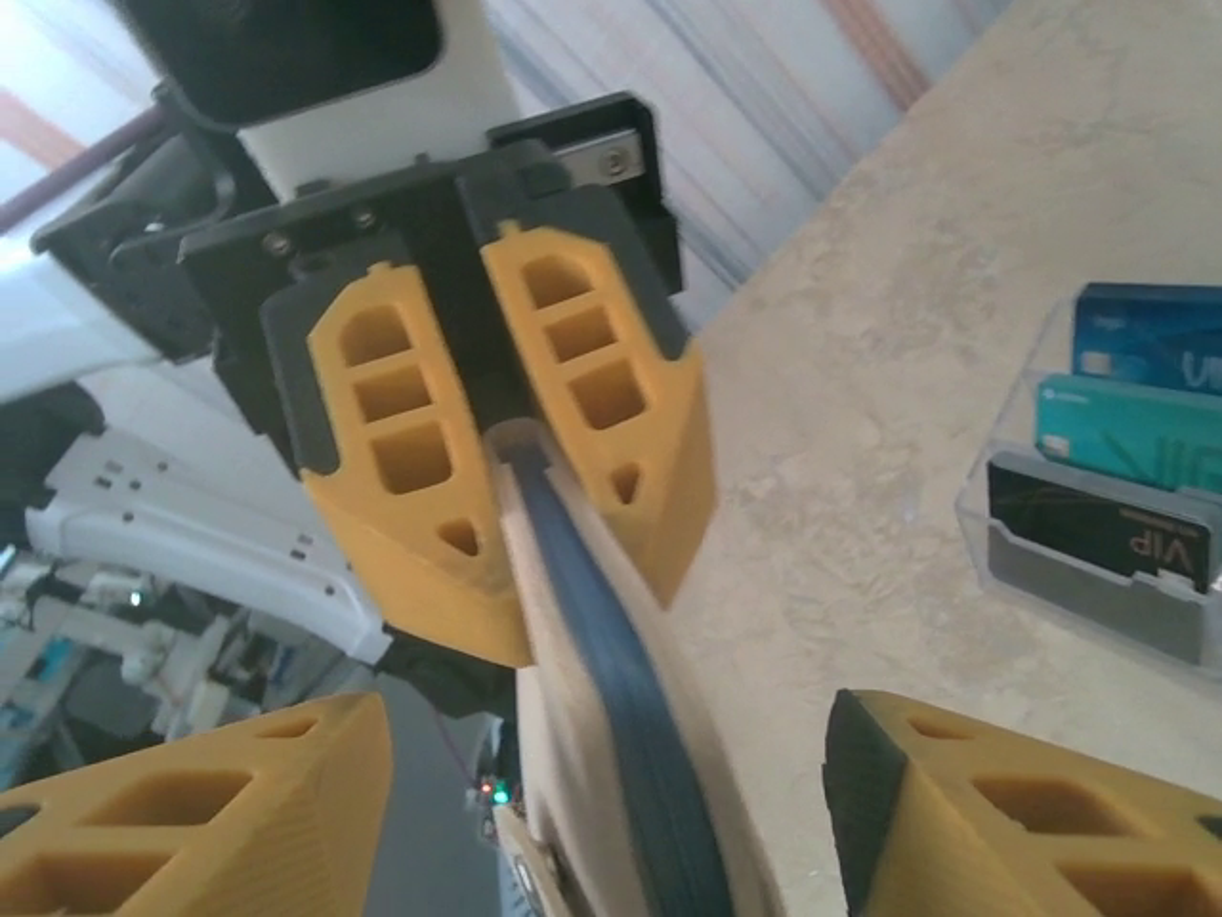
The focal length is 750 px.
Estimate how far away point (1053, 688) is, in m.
0.300
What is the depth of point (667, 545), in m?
0.108
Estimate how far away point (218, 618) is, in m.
1.330
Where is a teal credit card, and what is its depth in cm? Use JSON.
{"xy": [1142, 434], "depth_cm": 27.6}
